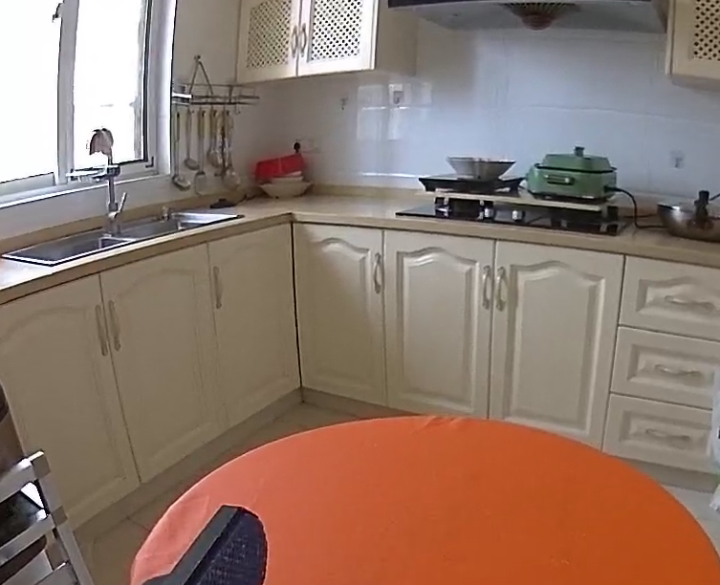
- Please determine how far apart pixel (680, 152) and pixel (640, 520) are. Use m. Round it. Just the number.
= 2.0
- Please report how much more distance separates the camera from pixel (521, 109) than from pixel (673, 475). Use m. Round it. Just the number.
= 0.6
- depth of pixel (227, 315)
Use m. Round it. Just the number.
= 2.3
